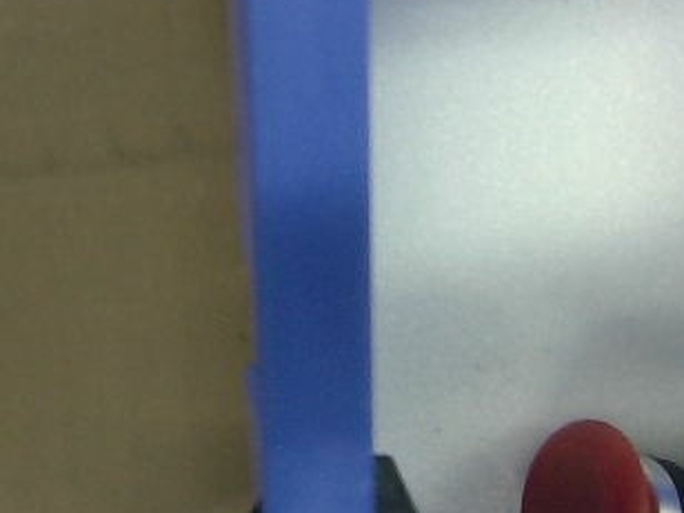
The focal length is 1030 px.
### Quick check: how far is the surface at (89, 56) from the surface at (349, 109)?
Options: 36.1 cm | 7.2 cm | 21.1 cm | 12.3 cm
21.1 cm

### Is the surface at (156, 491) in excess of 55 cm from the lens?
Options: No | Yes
No

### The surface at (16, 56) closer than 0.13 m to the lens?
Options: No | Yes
No

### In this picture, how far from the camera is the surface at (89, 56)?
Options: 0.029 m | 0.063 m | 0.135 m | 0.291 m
0.291 m

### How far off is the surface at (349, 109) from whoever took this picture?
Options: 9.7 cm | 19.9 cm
9.7 cm

